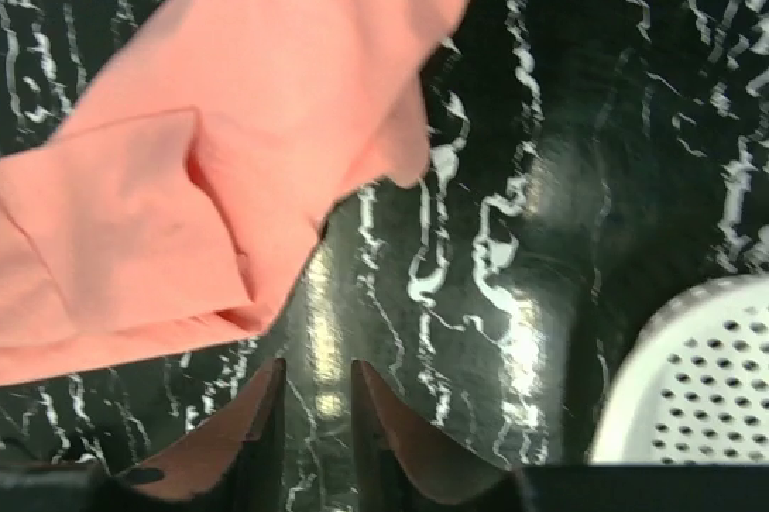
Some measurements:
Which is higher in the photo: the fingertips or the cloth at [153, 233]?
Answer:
the cloth at [153, 233]
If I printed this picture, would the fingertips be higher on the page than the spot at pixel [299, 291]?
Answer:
no
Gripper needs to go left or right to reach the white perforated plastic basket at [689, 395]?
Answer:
right
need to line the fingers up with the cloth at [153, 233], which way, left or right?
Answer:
left
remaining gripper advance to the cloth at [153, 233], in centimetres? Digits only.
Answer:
20.1
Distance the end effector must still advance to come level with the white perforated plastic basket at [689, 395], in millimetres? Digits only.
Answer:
76
